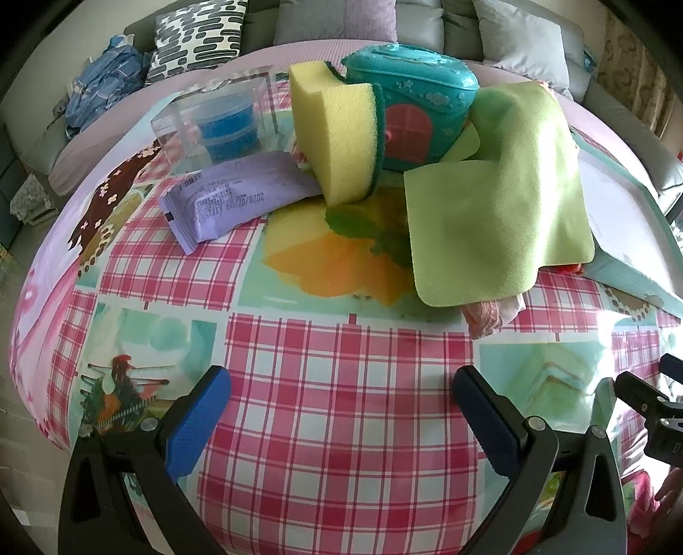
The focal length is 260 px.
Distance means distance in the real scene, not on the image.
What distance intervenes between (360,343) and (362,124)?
4.15 inches

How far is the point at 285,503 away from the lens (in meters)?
0.080

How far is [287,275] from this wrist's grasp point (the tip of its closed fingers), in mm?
52

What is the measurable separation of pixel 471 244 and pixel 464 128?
97 millimetres

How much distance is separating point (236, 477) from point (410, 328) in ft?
0.338

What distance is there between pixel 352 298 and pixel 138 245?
159 millimetres

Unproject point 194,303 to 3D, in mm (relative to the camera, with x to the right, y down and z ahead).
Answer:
(-79, 5, 125)

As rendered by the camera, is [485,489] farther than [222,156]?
No

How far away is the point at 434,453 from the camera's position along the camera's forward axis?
0.291ft

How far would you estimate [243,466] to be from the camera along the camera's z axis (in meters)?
0.087

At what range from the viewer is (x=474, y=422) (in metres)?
0.082

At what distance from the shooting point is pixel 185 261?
13.8cm

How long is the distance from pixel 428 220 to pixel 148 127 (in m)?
0.432

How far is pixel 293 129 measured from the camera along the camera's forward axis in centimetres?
21.2

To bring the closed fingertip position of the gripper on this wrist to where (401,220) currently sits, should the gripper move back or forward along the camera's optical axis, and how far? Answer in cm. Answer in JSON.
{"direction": "forward", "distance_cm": 1.9}

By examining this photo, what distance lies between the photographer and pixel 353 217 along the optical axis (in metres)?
0.151

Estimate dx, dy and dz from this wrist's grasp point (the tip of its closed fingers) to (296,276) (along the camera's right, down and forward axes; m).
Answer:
(-0.022, -0.043, 0.001)

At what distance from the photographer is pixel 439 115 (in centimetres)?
12.0

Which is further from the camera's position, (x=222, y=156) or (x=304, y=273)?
(x=222, y=156)

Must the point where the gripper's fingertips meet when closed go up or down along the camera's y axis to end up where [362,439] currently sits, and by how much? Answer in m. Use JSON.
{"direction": "down", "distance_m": 0.023}

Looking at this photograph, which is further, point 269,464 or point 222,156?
point 222,156

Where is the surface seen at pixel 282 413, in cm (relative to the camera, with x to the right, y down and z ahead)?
(-2.4, 5.0, 10.0)

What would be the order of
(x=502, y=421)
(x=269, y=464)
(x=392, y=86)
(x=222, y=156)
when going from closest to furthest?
(x=502, y=421) → (x=269, y=464) → (x=392, y=86) → (x=222, y=156)

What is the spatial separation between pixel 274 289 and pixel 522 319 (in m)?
0.134

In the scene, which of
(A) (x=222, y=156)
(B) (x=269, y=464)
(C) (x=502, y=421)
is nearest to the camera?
(C) (x=502, y=421)

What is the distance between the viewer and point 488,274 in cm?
9.1

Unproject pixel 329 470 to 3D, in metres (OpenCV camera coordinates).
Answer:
(-0.004, 0.070, 0.087)
